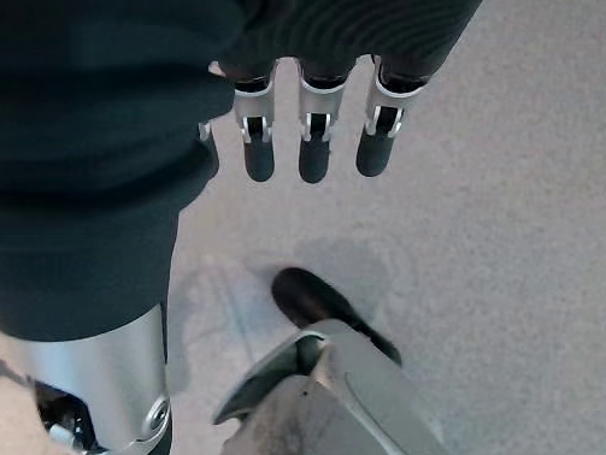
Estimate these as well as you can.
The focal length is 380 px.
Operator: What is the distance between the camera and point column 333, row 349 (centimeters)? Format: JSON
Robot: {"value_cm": 21.9}
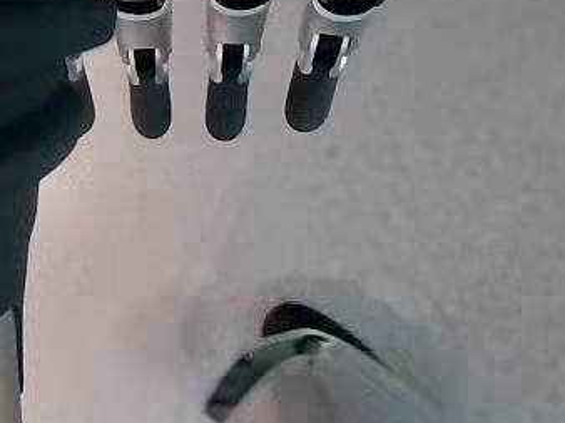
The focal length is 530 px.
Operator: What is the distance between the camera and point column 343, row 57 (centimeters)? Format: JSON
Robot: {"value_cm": 17.9}
